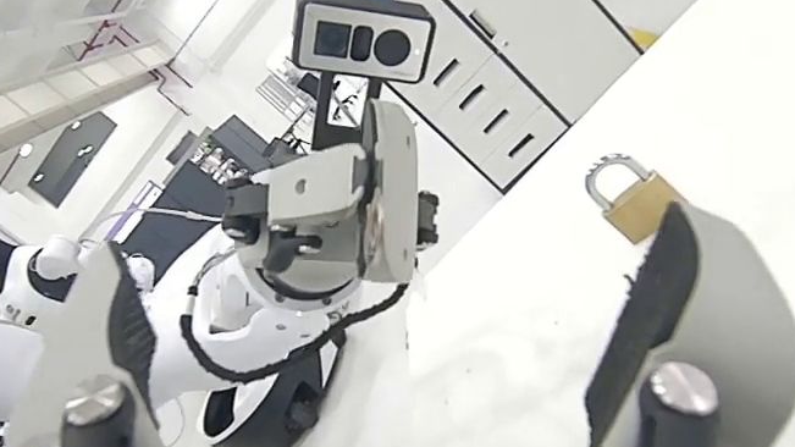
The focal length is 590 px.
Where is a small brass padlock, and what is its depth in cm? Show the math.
Position in the image: (638, 211)
Edges: (607, 219), (649, 171)
Apparent span = √((649 - 607)² + (219 - 171)²) = 64 px
Real span ≈ 3.9 cm
Distance from the camera = focal length · real span / apparent span = 590 · 3.9 / 64 = 36.0 cm
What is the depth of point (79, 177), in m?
5.83
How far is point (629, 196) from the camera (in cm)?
37.6
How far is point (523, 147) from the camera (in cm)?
187.7
